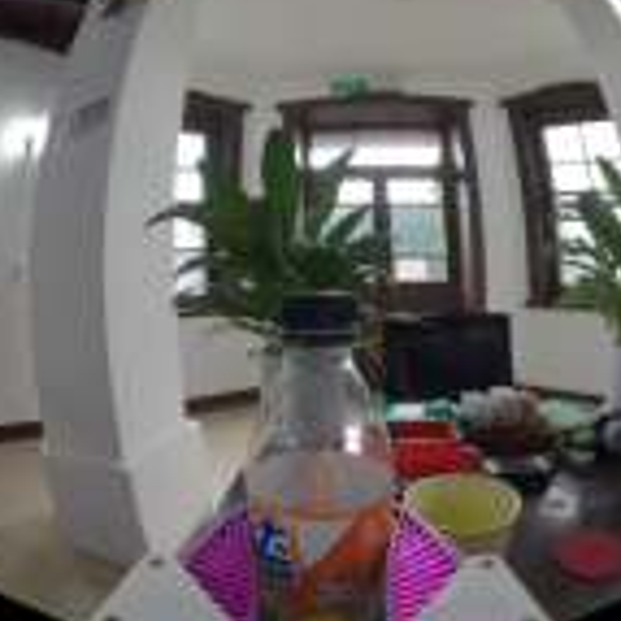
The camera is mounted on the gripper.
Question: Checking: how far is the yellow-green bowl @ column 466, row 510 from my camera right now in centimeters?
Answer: Roughly 27.2 centimetres.

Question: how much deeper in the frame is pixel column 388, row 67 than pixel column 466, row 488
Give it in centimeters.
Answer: Roughly 287.2 centimetres.

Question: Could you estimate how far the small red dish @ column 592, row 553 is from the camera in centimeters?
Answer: Roughly 22.6 centimetres.

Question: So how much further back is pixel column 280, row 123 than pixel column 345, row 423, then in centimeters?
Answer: Roughly 338.4 centimetres.

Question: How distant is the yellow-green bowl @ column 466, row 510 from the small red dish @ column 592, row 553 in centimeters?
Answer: Roughly 15.9 centimetres.

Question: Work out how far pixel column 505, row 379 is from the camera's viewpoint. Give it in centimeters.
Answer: Roughly 102.6 centimetres.

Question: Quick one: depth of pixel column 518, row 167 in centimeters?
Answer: Roughly 298.3 centimetres.

